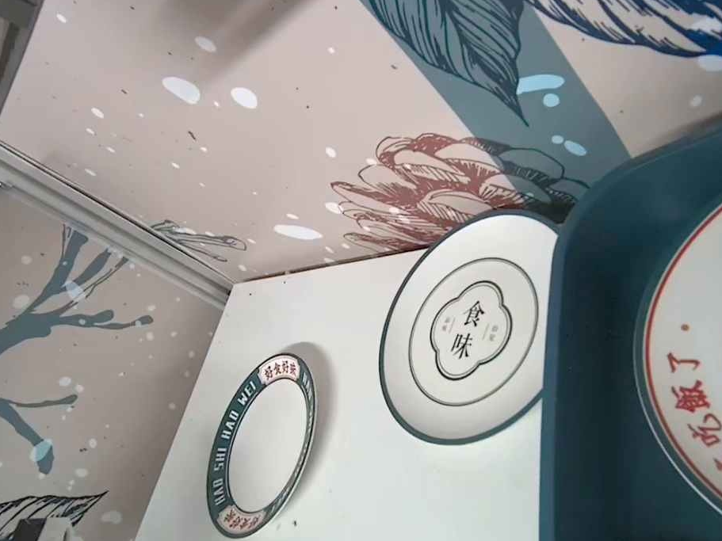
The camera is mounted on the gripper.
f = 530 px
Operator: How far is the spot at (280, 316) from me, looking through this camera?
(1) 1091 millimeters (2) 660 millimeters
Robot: (2) 660 millimeters
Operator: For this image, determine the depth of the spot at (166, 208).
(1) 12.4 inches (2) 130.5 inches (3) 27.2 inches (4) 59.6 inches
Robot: (3) 27.2 inches
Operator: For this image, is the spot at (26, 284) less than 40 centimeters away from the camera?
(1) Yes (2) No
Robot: (2) No
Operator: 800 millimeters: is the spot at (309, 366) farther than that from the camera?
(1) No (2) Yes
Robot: (1) No
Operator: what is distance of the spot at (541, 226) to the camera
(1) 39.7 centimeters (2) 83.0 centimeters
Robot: (1) 39.7 centimeters
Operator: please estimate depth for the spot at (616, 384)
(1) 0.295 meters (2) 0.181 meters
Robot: (1) 0.295 meters
